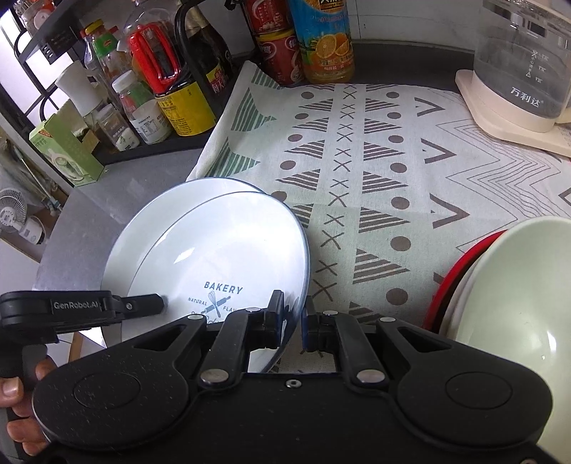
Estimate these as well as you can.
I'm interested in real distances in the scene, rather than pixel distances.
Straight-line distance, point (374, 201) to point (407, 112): 148 millimetres.
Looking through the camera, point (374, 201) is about 239 millimetres away.
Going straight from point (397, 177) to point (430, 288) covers 115 millimetres.
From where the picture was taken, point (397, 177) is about 246 millimetres away.
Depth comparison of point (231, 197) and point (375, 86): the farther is point (375, 86).
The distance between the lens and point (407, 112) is 287 millimetres.
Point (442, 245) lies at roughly 204 millimetres from the camera.
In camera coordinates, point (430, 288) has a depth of 190 millimetres.
